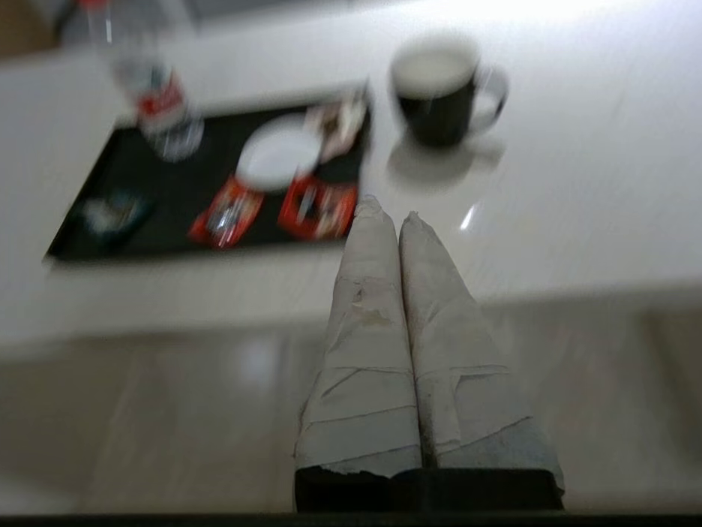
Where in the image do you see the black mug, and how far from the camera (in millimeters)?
[439,90], 433 millimeters

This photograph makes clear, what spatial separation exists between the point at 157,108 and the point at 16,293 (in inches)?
9.67

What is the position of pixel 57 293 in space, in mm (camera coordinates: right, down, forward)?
(-294, 30, 487)

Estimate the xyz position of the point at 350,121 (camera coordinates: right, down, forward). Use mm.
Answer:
(0, -158, 545)

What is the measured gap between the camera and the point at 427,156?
0.505m

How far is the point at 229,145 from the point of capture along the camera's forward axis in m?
0.565

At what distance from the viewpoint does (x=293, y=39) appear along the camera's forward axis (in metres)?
0.670

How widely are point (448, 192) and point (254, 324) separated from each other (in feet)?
0.730

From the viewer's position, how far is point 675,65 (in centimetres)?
51.3

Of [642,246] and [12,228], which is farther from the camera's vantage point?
[12,228]

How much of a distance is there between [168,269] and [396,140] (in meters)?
0.271

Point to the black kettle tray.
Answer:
(99, 220)

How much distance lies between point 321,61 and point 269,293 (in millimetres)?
348

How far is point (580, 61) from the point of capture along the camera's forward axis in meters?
0.544

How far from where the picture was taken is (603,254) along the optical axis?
0.410m

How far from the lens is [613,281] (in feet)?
1.299

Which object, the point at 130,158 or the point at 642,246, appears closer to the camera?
the point at 642,246

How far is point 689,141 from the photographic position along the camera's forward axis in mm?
455
